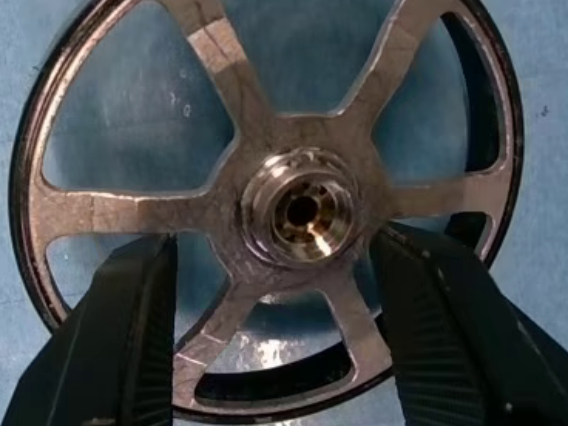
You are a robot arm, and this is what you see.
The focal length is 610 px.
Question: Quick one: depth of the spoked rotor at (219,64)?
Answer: 9.7 centimetres

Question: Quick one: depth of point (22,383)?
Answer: 6.8 centimetres

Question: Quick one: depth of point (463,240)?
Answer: 12.5 centimetres

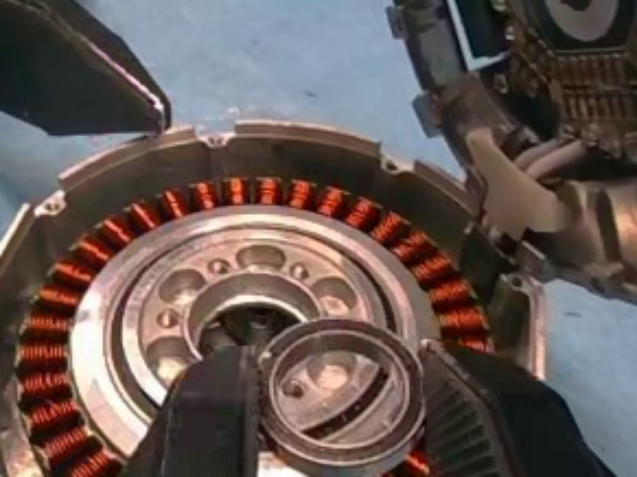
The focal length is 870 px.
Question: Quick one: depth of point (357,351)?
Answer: 13.6 centimetres

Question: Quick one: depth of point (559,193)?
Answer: 13.7 centimetres

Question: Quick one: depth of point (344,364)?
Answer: 13.6 centimetres

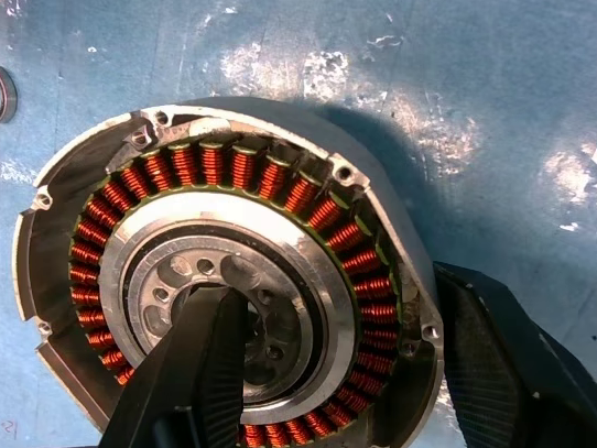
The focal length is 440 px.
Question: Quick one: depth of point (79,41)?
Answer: 12.5 centimetres

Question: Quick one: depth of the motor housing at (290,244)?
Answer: 8.6 centimetres

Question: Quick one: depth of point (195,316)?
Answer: 8.5 centimetres

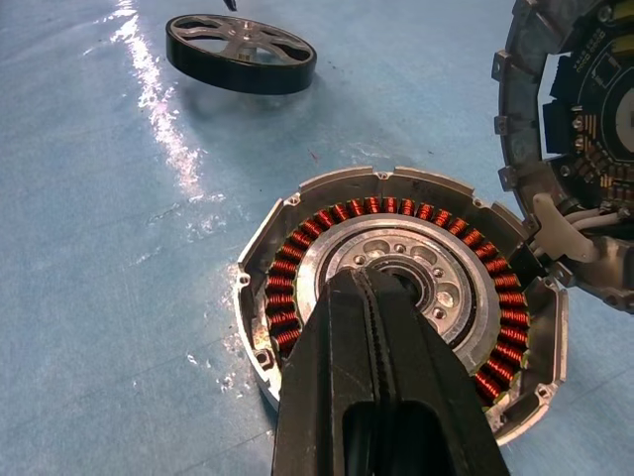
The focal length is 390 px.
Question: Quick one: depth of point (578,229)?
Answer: 10.3 centimetres

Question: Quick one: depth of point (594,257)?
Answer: 10.0 centimetres

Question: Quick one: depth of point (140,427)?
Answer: 12.2 centimetres

